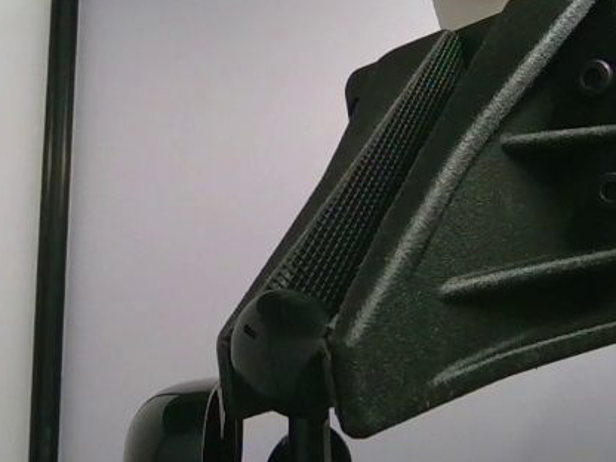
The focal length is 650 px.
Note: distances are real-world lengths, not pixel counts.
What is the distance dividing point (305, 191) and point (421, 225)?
2.362ft

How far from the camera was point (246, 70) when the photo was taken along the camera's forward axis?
858 mm

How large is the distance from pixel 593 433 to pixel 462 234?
66.6cm

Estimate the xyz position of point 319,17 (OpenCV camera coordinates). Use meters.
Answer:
(0.014, -0.277, 0.826)

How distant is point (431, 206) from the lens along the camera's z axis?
9.1 centimetres

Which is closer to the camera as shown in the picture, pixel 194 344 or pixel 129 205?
pixel 194 344

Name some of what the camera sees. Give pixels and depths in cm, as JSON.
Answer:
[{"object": "earbud", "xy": [283, 347], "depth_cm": 8.5}]

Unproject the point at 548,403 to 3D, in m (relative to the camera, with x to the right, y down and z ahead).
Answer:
(0.254, 0.182, 0.685)

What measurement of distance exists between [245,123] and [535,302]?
77.2 cm

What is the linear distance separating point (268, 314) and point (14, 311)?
0.885m

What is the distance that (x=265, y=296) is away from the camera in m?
0.088

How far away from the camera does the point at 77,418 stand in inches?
35.45

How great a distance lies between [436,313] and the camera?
0.089 m

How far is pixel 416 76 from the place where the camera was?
0.116m

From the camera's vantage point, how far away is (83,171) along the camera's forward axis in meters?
0.937

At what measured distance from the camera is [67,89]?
945 mm

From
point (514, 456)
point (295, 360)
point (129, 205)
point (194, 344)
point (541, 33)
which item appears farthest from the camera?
point (129, 205)
